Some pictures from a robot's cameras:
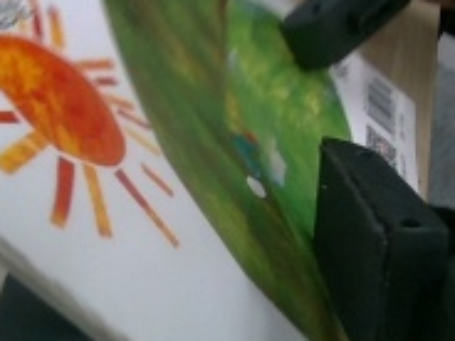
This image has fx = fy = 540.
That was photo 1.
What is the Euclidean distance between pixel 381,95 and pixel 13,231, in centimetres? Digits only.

19.3

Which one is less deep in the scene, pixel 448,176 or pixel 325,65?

pixel 325,65

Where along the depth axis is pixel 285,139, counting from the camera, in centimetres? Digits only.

14.9

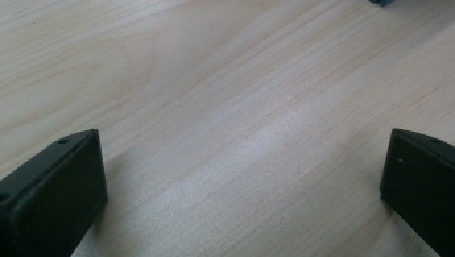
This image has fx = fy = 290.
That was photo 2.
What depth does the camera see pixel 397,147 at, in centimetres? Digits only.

8.3

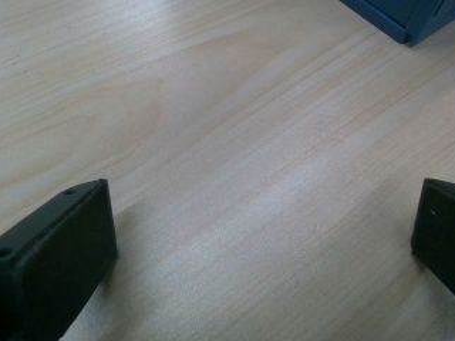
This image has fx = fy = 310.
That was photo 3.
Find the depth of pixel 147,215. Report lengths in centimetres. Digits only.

10.6

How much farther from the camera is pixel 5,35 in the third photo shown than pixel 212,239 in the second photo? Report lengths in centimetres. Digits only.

5.2

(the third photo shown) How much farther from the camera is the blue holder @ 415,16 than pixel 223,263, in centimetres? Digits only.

2.8

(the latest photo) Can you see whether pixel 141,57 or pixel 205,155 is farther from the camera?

pixel 141,57

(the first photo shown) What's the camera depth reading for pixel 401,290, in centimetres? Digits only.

7.5

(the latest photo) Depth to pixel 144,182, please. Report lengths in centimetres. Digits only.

11.2

